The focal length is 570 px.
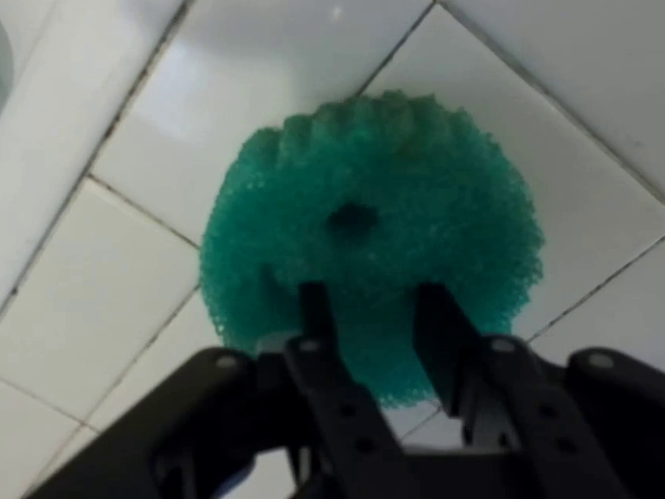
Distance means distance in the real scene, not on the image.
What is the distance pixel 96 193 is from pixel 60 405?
0.355 feet

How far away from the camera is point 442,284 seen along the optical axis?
0.17m

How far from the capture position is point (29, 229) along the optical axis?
20.2cm

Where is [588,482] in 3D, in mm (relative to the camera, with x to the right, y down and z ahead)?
(34, 32, 81)

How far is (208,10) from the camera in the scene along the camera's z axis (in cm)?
16.9

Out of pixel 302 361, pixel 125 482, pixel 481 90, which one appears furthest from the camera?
pixel 481 90

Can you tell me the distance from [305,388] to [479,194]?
0.07 meters

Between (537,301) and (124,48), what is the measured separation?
166 mm

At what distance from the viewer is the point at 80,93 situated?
180mm

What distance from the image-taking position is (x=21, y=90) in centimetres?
18.0

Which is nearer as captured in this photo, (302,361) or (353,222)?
(302,361)

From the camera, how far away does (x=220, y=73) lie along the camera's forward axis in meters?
0.18

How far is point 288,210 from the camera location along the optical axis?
150 mm

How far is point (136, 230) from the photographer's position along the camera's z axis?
20.2cm

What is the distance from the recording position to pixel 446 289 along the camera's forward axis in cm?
16.6

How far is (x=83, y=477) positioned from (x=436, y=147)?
105mm

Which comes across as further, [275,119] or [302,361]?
[275,119]

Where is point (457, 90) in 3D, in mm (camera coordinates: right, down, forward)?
(38, -48, 180)

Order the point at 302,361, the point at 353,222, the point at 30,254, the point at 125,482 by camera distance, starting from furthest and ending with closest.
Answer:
the point at 30,254
the point at 353,222
the point at 302,361
the point at 125,482

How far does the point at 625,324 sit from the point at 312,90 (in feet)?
0.46

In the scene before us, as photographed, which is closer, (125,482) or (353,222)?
(125,482)

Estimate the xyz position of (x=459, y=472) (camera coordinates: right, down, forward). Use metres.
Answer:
(0.020, 0.036, 0.094)
